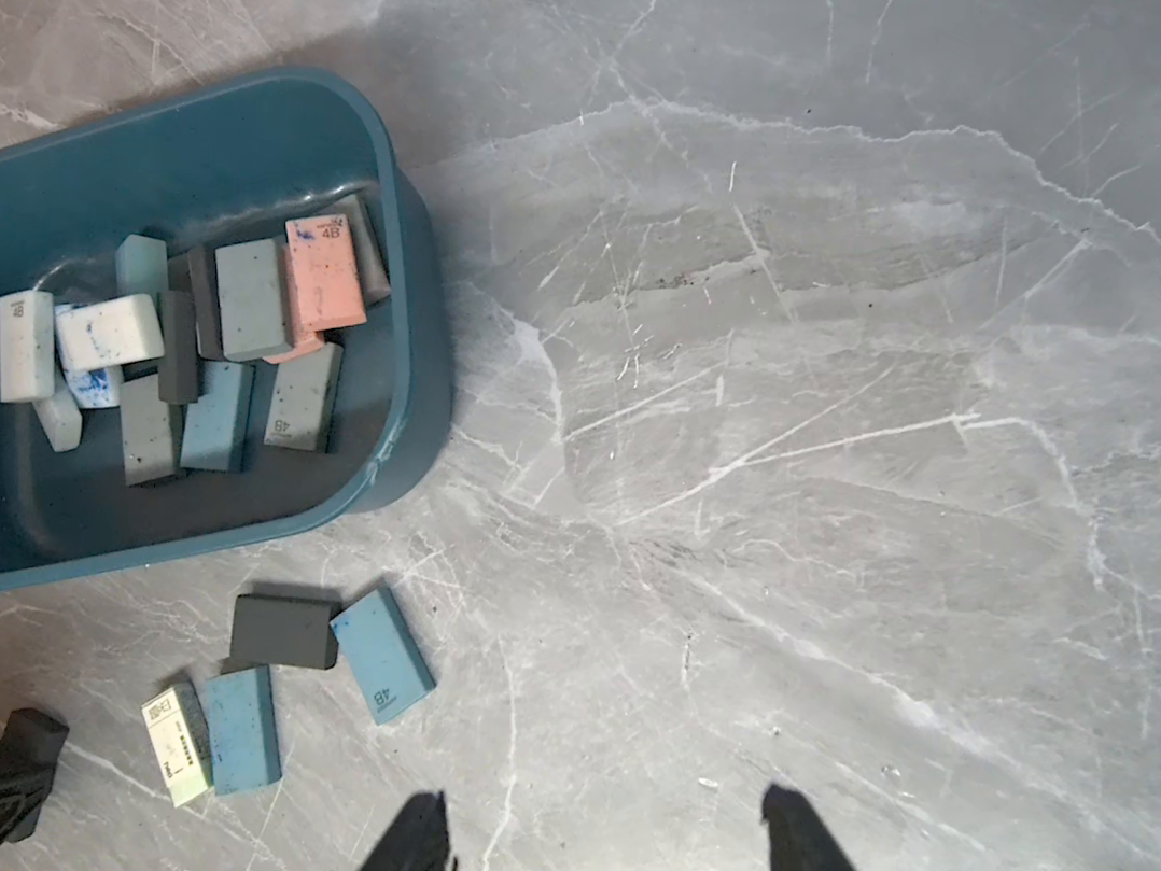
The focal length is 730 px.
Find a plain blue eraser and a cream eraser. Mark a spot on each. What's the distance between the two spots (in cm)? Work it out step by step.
Plain blue eraser: pixel (375, 640), depth ≈ 29.1 cm
Cream eraser: pixel (23, 308), depth ≈ 31.6 cm
Difference in the image plane ≈ 20.6 cm
Depth difference = 31.6 - 29.1 = 2.5 cm
Straight-line distance = √(difference in the image plane² + depth difference²) = √(20.6² + 2.5²) = 20.8 cm
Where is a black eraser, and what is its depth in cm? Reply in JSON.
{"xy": [281, 627], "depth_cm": 30.1}
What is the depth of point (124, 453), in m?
0.323
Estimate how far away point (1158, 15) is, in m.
0.275
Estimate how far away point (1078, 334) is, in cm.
26.5
